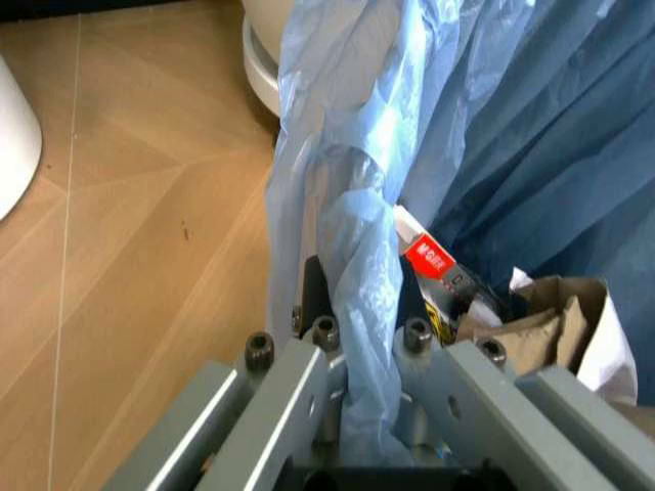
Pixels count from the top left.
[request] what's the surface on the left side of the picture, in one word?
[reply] floor
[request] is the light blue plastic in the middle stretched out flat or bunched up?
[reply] bunched up
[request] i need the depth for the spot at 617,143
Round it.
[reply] 7 in
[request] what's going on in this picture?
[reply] a grey gripper is around some bunched-up light blue plastic above a wooden floor, with crumpled brown paper and a red-labelled packet among the rubbish on the right.
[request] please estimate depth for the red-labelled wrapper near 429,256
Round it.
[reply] 8 in
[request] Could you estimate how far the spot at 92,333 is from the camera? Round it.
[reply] 19 in
